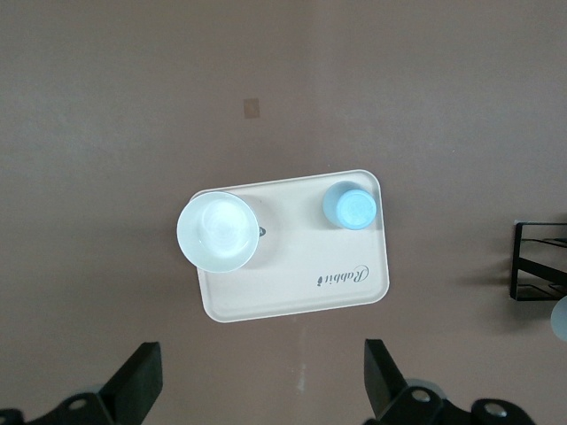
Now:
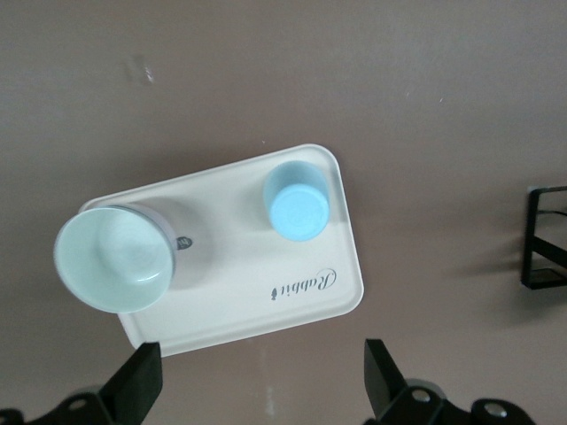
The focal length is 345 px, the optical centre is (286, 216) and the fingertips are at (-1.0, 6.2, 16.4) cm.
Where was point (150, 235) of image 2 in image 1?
[238, 221]
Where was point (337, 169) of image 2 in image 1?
[379, 190]
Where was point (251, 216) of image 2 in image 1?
[312, 217]
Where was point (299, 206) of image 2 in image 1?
[356, 204]
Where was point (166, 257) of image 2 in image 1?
[246, 238]
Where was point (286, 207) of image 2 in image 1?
[347, 204]
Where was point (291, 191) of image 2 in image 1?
[351, 194]
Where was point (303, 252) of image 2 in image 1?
[346, 250]
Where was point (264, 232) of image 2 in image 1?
[319, 231]
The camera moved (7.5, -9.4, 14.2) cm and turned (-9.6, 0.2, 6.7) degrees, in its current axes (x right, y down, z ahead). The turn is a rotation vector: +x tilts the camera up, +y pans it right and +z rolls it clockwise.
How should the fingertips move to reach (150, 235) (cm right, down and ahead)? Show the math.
Match in image 1: (238, 221)
Lens distortion: small
Without the rotation = (238, 221) rotated by (9.6, -0.2, -6.7) degrees = (234, 169)
Parallax in x = 234 − 150 = 84 px
Pixels from centre = 234 − 286 = -52 px
Depth = (focal length × move right − pixels from centre × move ahead) ÷ parallax = (345 × 7.5 − (-52) × 14.2) ÷ 84 = (2587.5 − (-738.4)) ÷ 84 = 3325.9 ÷ 84 = 39.6 cm
Right of the camera = (x − centre x) × depth ÷ focal length = (150 − 286) × 39.6 ÷ 345 = -15.6 cm
Down from the camera = (y − centre y) × depth ÷ focal length = (235 − 216) × 39.6 ÷ 345 = 2.2 cm
From the fingertips = (right, down, depth) − fingertips = (-15.6, 2.2, 39.6) − (-1.0, 6.2, 16.4) = (-14.6, -4.0, 23.2) cm
If I closed now, would that point be between the fingertips? no
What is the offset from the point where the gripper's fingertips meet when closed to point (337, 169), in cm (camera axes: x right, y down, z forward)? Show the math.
Match in image 1: (379, 190)
Lens distortion: small
Without the rotation = (379, 190) rotated by (9.6, -0.2, -6.7) degrees = (373, 120)
Parallax in y = 120 − 169 = -49 px
Pixels from centre = 120 − 216 = -96 px
Depth = (focal length × move down − pixels from centre × move ahead) ÷ parallax = (345 × (-9.4) − (-96) × 14.2) ÷ (-49) = (-3243 − (-1363.2)) ÷ (-49) = -1879.8 ÷ (-49) = 38.4 cm
Right of the camera = (x − centre x) × depth ÷ focal length = (337 − 286) × 38.4 ÷ 345 = 5.7 cm
Down from the camera = (y − centre y) × depth ÷ focal length = (169 − 216) × 38.4 ÷ 345 = -5.2 cm
From the fingertips = (right, down, depth) − fingertips = (5.7, -5.2, 38.4) − (-1.0, 6.2, 16.4) = (6.7, -11.4, 22.0) cm
If I closed now, would that point be between the fingertips? no
